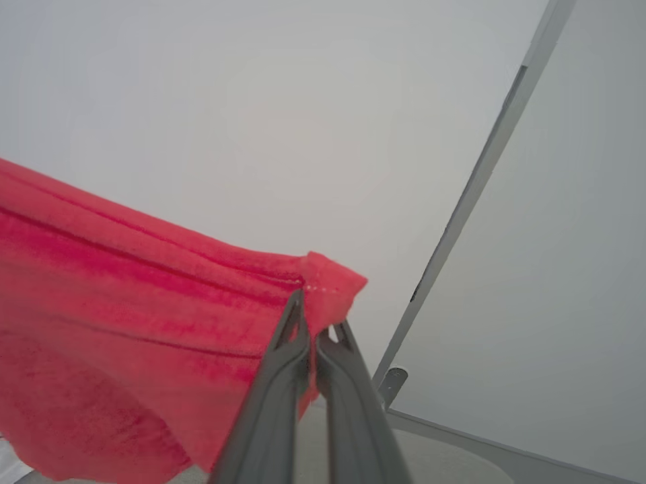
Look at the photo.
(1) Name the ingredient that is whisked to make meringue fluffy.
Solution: Egg whites
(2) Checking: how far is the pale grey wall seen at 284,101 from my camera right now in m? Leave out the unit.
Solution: 0.380
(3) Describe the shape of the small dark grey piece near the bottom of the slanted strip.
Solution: It is a short, elongated piece with a rounded upper end.
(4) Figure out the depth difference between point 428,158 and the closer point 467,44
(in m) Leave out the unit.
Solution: 0.068
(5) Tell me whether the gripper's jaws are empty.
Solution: No, they aren't.
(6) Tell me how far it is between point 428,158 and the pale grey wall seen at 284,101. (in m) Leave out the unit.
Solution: 0.184
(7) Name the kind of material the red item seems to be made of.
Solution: Soft fabric
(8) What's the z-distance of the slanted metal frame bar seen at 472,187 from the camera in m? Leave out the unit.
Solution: 0.428
